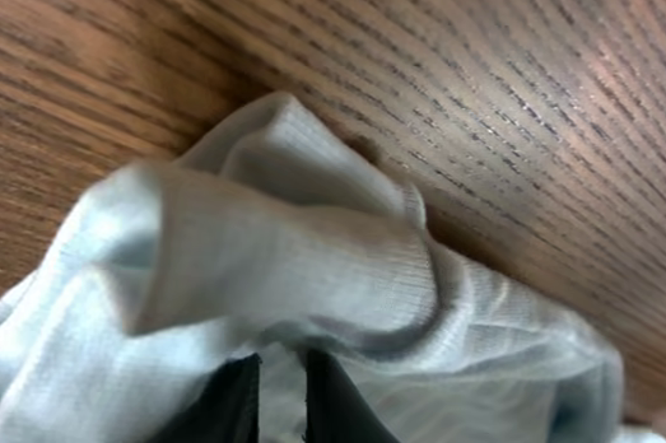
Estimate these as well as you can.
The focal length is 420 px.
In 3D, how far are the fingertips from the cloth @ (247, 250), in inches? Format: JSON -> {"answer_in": 1.6}
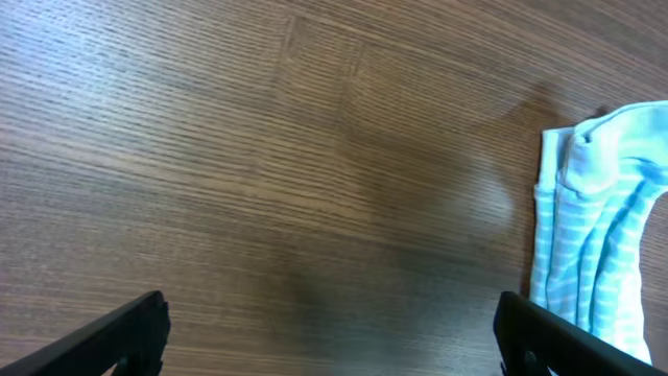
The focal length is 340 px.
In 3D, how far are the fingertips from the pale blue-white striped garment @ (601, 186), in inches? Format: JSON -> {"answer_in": 7.2}
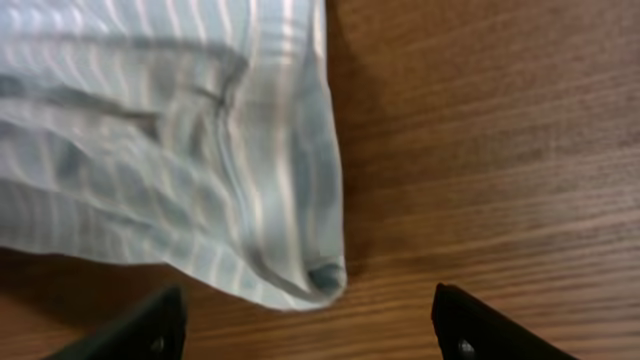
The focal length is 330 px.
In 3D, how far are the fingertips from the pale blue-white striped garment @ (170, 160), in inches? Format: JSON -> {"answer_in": 3.3}
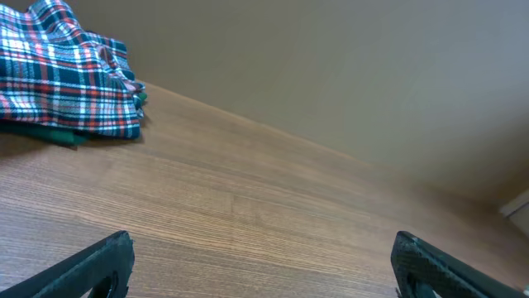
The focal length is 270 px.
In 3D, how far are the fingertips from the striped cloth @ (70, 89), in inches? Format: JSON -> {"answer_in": 13.0}
